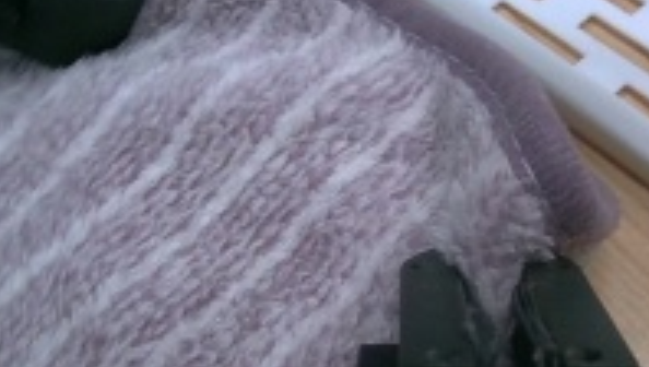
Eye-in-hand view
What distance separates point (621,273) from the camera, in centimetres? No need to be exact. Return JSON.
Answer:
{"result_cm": 11}
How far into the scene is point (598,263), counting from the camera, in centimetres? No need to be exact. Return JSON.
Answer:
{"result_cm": 11}
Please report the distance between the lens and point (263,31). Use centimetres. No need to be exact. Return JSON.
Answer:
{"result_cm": 13}
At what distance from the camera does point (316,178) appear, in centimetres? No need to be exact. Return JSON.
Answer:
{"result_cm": 10}
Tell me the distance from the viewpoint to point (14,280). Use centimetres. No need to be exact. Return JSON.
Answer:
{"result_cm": 10}
